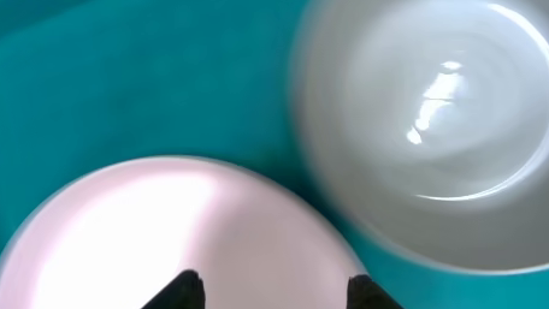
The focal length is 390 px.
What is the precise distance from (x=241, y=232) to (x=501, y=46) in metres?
0.14

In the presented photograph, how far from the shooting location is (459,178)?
0.535 ft

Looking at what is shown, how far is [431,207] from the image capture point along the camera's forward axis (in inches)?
6.30

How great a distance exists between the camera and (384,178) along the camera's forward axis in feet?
0.53

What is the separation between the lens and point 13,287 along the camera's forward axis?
18.2 cm

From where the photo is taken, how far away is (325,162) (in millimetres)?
146

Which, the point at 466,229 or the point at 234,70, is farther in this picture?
the point at 234,70

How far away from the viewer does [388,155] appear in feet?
0.54

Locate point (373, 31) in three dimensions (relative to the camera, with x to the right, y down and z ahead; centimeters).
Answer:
(4.1, -5.1, 16.2)

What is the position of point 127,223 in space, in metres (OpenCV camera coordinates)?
(-0.071, 0.033, 0.189)

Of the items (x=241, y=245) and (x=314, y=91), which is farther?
(x=241, y=245)

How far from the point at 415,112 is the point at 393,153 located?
21 mm

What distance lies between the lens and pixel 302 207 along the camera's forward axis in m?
0.16

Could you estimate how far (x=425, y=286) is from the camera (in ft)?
0.57

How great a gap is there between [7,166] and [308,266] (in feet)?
0.54

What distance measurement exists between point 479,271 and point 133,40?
17.6cm

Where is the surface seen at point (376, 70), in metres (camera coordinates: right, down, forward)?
(0.043, -0.035, 0.163)

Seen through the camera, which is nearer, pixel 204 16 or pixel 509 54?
pixel 509 54

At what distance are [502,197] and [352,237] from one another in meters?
0.06

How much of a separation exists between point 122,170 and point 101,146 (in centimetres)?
2.8

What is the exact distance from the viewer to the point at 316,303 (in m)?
0.18
